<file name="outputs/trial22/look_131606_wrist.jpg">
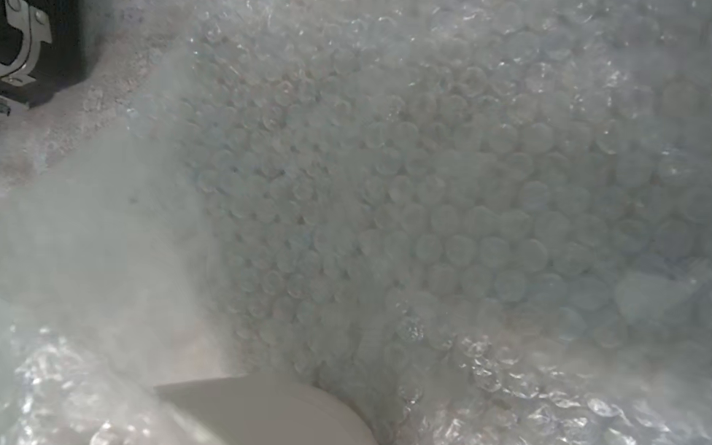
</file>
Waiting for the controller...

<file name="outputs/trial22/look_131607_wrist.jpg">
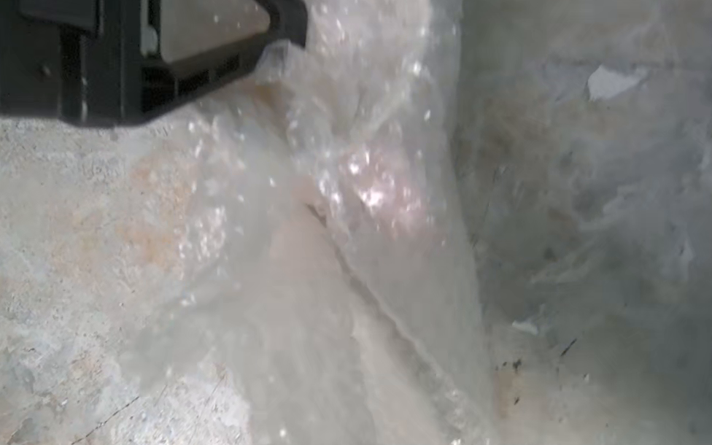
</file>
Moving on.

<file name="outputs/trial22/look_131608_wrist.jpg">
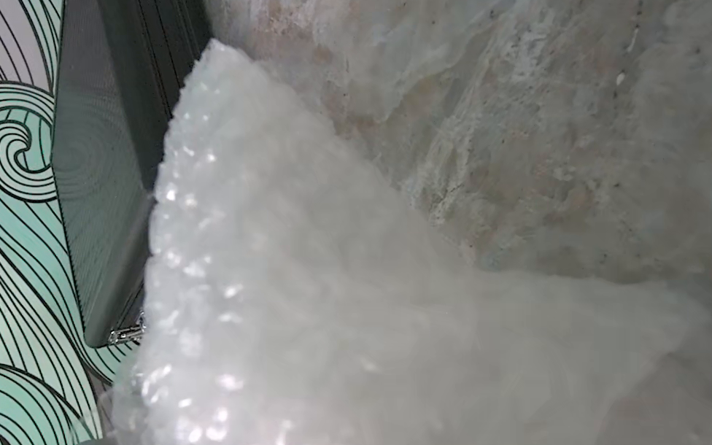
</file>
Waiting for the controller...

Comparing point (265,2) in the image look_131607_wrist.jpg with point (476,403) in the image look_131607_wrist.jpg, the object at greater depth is point (476,403) in the image look_131607_wrist.jpg.
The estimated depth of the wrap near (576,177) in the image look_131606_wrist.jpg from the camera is 16.8 centimeters.
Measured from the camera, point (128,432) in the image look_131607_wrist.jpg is 23.3 centimeters away.
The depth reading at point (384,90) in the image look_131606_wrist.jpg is 19.5 centimeters.
